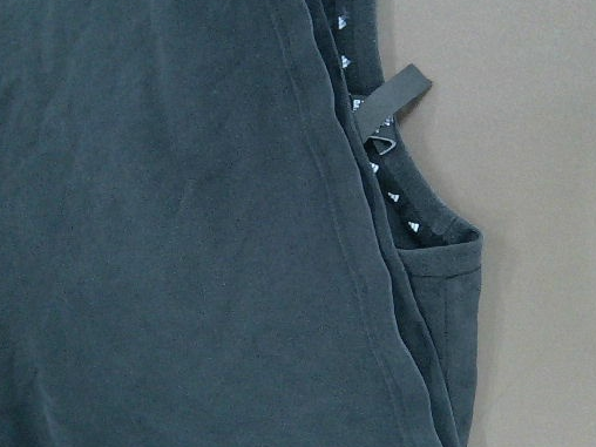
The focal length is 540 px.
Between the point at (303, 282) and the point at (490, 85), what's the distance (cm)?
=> Roughly 14.2 cm in a straight line.
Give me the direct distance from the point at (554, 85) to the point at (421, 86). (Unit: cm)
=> About 6.2 cm, straight-line.
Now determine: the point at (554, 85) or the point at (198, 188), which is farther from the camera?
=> That would be the point at (198, 188).
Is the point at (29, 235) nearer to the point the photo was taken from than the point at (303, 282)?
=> no
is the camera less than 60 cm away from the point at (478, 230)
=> yes
